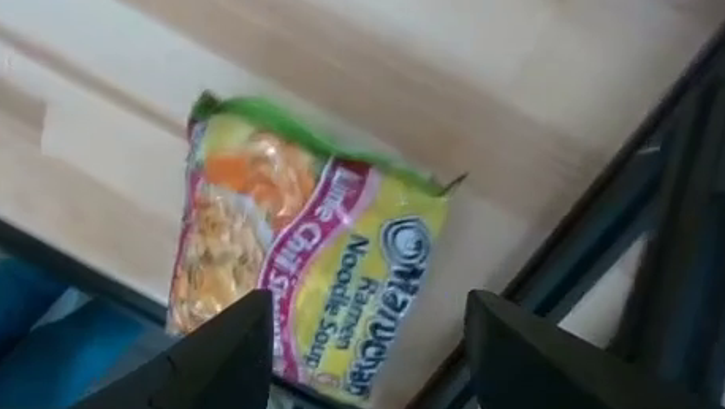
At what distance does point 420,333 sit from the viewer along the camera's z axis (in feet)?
0.86

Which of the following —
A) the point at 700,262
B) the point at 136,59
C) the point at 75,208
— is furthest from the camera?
the point at 75,208

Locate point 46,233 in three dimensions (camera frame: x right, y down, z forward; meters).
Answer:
(-0.173, 0.016, 0.265)

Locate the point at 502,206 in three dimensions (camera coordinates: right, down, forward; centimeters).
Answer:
(6.0, 0.1, 22.6)

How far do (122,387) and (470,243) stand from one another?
0.19 m

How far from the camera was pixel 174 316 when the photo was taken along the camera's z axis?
235 mm

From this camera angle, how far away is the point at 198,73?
221mm

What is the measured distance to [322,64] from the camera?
0.21m

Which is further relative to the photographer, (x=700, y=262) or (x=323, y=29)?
(x=323, y=29)

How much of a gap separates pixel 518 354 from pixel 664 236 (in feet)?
0.29

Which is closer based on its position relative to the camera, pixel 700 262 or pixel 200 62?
pixel 700 262

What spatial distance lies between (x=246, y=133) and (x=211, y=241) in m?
0.05

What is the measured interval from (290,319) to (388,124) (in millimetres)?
93

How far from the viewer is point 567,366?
0.07m

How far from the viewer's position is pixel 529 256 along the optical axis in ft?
0.77

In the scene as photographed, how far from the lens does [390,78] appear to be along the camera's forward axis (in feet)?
0.69

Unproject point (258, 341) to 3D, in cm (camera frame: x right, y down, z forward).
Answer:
(-1.8, 2.4, 8.9)

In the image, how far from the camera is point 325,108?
21.9 cm

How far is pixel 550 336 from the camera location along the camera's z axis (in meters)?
0.08

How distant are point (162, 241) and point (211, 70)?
0.09 m

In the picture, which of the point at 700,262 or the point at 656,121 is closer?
the point at 700,262

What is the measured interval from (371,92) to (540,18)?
0.07m

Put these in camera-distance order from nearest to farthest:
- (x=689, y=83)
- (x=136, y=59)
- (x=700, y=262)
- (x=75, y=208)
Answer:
(x=700, y=262) → (x=689, y=83) → (x=136, y=59) → (x=75, y=208)
